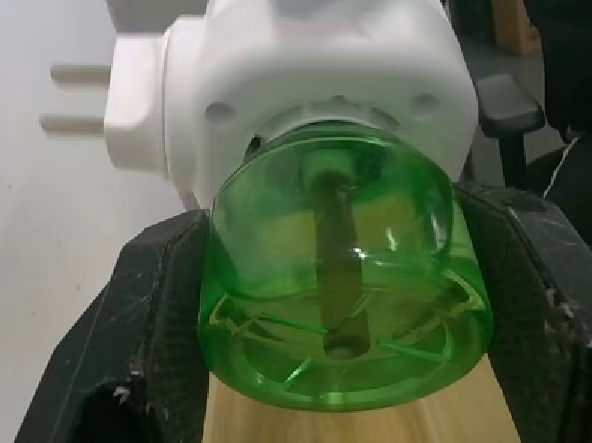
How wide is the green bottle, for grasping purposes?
The green bottle: about 3.9 centimeters.
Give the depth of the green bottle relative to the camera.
8.2 centimeters, roughly.
